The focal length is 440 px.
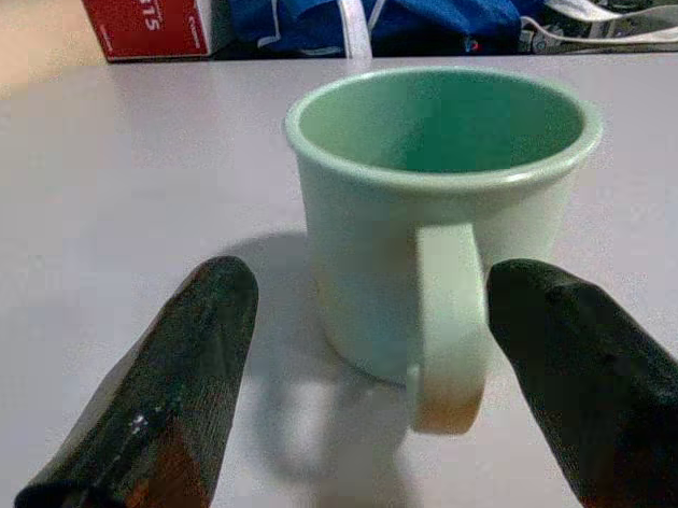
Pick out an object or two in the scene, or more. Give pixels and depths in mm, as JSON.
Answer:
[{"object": "mug", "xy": [440, 212], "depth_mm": 94}]

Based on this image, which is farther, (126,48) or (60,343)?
(126,48)

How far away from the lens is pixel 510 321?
0.303ft

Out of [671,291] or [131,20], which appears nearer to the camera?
[671,291]

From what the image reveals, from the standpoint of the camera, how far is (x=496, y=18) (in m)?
0.44

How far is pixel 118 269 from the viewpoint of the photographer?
19.5 centimetres

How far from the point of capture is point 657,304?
0.15m

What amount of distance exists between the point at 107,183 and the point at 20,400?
0.16 m

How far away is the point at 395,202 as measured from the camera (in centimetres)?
9.5

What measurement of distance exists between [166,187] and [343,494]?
204mm

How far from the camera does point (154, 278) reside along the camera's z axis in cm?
18.8

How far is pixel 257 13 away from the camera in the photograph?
0.49 m

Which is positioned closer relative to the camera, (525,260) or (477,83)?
(525,260)

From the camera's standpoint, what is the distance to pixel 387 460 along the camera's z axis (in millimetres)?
118

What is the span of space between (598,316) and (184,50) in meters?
0.58

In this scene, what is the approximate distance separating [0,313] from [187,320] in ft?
0.51

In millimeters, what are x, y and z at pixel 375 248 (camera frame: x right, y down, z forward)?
(9, -1, 107)

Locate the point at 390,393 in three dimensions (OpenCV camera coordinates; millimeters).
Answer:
(16, 43, 135)
